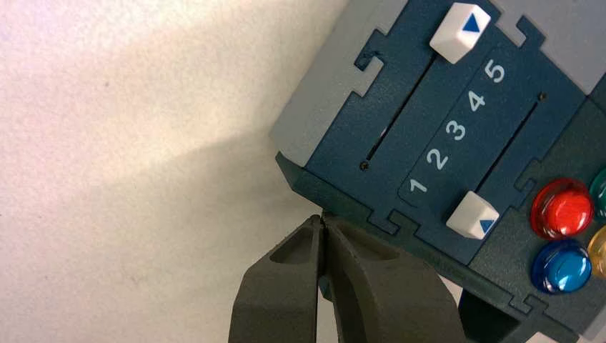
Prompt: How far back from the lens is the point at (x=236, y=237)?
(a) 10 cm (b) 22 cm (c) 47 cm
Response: b

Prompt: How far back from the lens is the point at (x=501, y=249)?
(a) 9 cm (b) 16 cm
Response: b

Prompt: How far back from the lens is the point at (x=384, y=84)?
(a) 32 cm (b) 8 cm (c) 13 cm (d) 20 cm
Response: c

